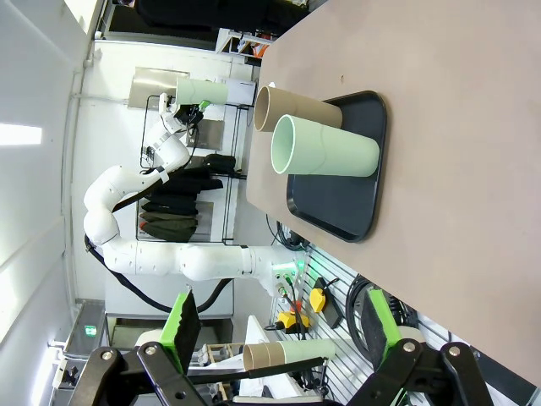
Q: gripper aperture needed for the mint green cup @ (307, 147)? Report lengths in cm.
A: 7.3
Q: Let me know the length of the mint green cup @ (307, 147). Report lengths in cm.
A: 17.3
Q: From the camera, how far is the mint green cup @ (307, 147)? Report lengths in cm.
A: 41.0
